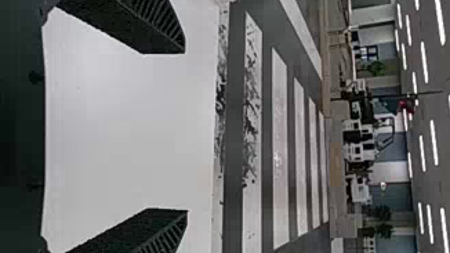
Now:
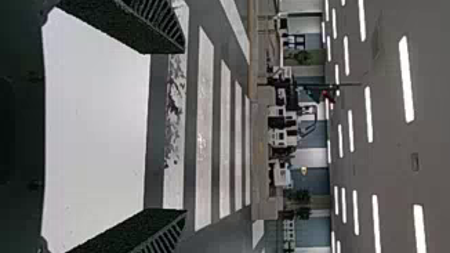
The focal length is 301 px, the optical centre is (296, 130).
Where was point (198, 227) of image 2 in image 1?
[276, 245]
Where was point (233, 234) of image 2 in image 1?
[312, 252]
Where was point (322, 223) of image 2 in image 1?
[406, 242]
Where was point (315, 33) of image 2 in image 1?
[388, 42]
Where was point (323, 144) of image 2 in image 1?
[403, 157]
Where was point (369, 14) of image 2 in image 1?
[448, 15]
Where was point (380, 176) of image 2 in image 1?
out of view
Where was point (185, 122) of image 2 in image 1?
[261, 141]
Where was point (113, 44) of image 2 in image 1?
[177, 76]
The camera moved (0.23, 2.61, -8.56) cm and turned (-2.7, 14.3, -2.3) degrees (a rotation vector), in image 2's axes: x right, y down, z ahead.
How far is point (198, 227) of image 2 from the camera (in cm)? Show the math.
Same point in image 1: (276, 245)
Lens distortion: small
Corrected for the turn = (276, 245) rotated by (2.7, -14.3, 2.3) degrees = (194, 232)
Parallax in y = 232 − 227 = 5 px, too small to triangulate
Depth by eye ≈ 312.9 cm
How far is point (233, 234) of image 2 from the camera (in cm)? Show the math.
Same point in image 1: (312, 252)
Lens distortion: small
Corrected for the turn = (312, 252) rotated by (2.7, -14.3, 2.3) degrees = (232, 237)
Parallax in y = 237 − 234 = 3 px, too small to triangulate
Depth by eye ≈ 474.1 cm
